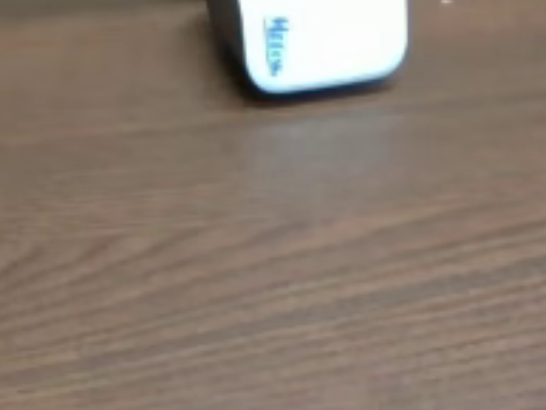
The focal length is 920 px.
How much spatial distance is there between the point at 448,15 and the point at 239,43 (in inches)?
6.35

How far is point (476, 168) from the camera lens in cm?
45.1

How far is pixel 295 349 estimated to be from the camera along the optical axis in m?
0.348

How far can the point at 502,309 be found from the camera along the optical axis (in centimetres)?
37.0

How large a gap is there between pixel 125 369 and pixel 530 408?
5.45 inches

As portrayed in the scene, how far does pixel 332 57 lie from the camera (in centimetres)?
48.8

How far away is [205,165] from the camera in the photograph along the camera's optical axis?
44.8cm

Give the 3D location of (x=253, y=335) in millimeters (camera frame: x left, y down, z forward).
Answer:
(9, 48, 354)

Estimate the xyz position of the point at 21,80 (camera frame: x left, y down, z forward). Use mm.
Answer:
(146, -72, 516)

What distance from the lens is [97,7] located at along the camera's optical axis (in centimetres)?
61.5

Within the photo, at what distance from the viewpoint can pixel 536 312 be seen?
1.213 feet

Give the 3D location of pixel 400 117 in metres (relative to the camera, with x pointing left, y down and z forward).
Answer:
(-0.063, -0.046, 0.487)

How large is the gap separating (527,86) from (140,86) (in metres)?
0.208

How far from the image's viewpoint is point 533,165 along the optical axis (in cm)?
45.4

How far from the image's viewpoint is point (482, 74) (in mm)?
525

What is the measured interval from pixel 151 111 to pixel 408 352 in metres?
0.207

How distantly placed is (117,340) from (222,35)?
24.0cm
